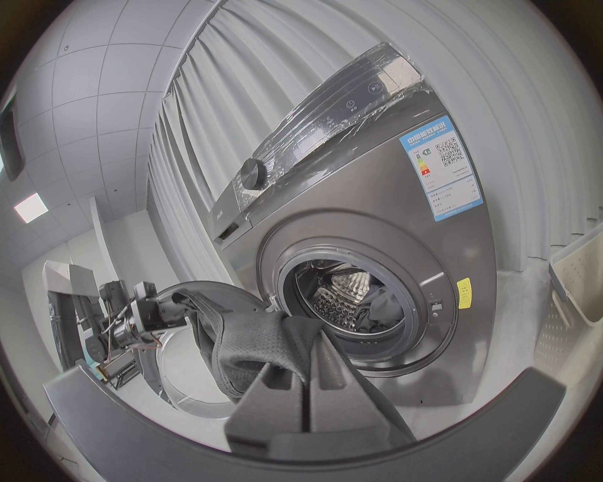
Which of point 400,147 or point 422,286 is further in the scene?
point 422,286

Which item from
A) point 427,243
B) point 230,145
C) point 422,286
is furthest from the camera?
point 230,145

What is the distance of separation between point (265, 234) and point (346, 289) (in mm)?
471

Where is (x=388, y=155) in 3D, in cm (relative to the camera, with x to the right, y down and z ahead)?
(10.5, -10.3, 17.1)

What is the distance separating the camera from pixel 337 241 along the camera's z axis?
0.270 metres

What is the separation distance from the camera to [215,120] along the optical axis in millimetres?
973

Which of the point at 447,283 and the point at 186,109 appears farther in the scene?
the point at 186,109

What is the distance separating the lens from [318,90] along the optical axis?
0.180 metres

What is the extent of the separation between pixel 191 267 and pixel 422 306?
8.143 ft

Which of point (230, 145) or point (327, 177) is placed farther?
point (230, 145)

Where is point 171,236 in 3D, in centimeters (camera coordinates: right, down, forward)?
(-191.1, -6.4, 200.9)

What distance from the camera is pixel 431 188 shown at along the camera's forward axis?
158mm

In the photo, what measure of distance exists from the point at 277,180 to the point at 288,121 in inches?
3.88

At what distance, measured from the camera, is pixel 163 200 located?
1767mm

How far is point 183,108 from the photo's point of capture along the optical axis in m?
1.119

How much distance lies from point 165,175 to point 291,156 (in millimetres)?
2135

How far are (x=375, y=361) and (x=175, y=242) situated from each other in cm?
264.7

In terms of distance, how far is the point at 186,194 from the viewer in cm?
129.6

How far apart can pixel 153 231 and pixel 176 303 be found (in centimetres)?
421.1

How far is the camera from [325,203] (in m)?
0.243

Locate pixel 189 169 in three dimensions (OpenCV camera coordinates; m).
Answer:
(-1.044, -0.654, 1.254)

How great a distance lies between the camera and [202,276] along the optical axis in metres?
1.837

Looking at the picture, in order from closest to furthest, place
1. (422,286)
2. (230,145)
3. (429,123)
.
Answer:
(429,123)
(422,286)
(230,145)
